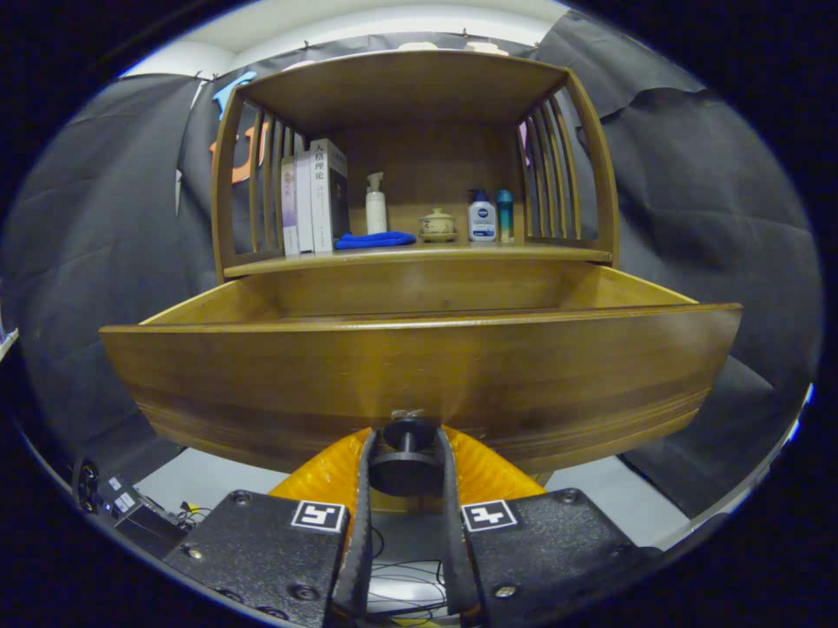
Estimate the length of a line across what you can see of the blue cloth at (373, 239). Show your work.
Real size ≈ 15.0 cm
Edges: (338, 241), (414, 238)
Apparent size = √((414 − 338)² + (241 − 238)²) = 76 px
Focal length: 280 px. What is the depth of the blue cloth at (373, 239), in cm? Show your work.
Distance = focal length × real size / apparent size = 280 × 15.0 / 76 = 55.3 cm
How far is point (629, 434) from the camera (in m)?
0.148
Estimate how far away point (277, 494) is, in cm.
7.0
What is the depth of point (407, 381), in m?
0.136
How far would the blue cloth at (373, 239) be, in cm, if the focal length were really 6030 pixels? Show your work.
Distance = focal length × real size / apparent size = 6030 × 15.0 / 76 = 1190.1 cm
